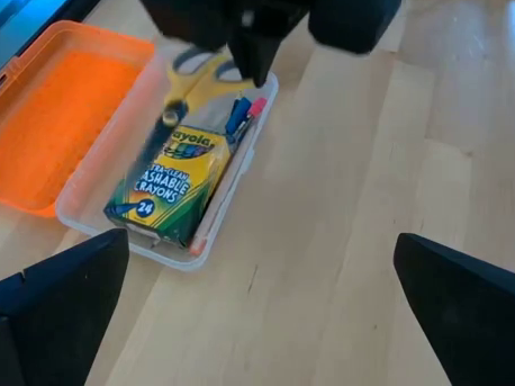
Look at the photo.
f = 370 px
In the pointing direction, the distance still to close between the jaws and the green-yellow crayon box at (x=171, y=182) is 0.189 m.
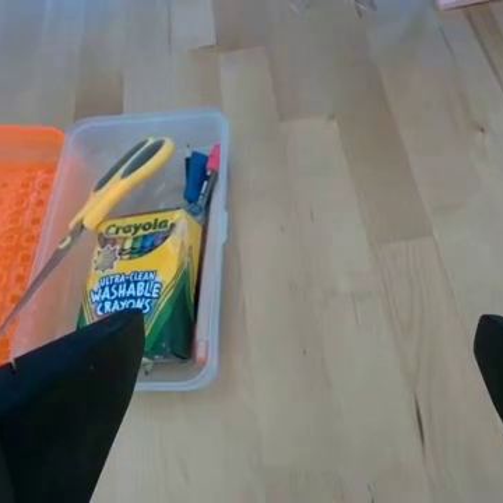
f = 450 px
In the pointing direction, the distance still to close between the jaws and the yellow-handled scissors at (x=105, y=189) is 0.243 m.
